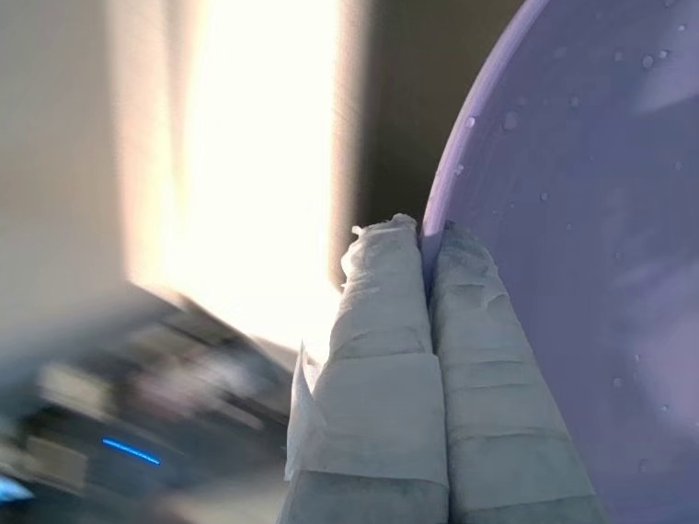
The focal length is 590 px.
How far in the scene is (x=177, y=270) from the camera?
0.535 m

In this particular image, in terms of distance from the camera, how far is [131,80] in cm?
46.6

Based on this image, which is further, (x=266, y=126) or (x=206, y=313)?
(x=206, y=313)

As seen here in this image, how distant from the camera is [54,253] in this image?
49.9 cm

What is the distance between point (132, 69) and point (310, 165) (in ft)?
0.581

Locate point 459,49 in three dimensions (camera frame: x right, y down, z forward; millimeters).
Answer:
(79, -153, 429)

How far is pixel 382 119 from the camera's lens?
0.407 metres

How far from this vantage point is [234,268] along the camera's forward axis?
0.490m

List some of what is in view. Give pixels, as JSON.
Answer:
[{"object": "lilac plate", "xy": [693, 265]}]

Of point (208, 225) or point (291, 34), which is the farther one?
point (208, 225)

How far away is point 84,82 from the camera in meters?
0.475

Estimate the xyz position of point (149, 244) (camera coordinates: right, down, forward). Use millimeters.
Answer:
(-171, -14, 514)

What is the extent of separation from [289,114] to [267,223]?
0.088 m

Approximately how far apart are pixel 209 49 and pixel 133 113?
0.087m

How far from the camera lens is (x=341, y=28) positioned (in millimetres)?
354

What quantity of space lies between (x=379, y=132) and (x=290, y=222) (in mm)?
89

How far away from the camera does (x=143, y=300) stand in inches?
21.43
